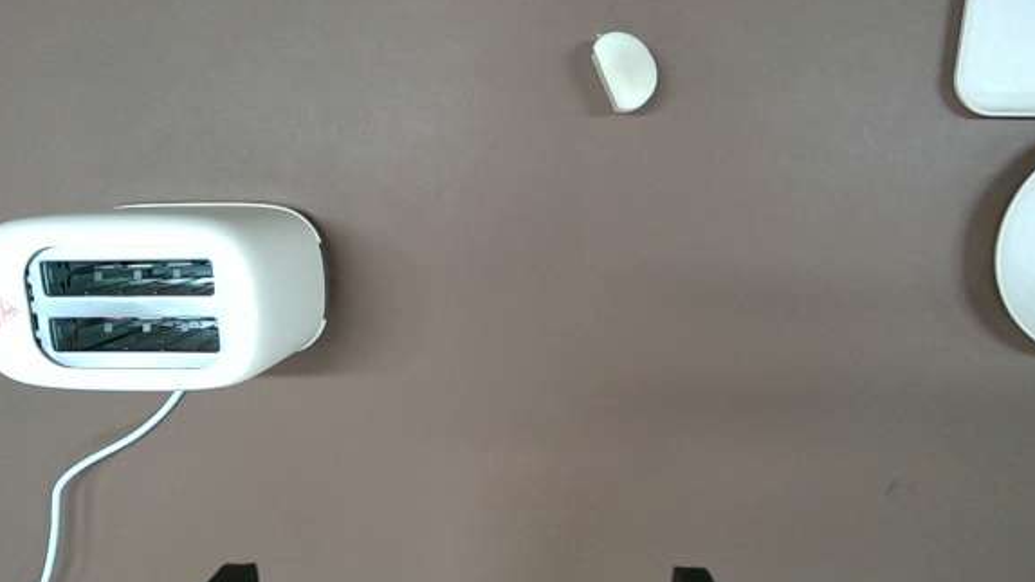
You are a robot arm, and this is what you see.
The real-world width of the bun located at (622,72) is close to 4.6 cm.
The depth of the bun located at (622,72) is 57.0 cm.
